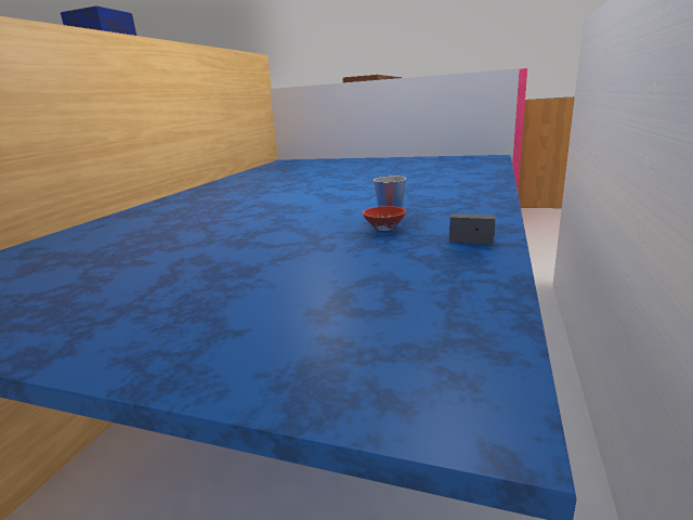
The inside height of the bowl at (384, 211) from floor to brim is 3.4 cm.
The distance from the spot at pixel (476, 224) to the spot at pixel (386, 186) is 25.3 cm.
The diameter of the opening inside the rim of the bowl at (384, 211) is 8.6 cm.
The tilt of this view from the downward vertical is 69 degrees.
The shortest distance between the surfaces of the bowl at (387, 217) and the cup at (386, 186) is 2.4 cm.
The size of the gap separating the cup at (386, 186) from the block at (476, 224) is 18.2 cm.
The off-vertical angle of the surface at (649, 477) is 0 degrees.
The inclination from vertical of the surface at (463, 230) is 0 degrees.
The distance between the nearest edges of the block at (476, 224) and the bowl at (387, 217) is 10.8 cm.
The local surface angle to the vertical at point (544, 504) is 0 degrees.
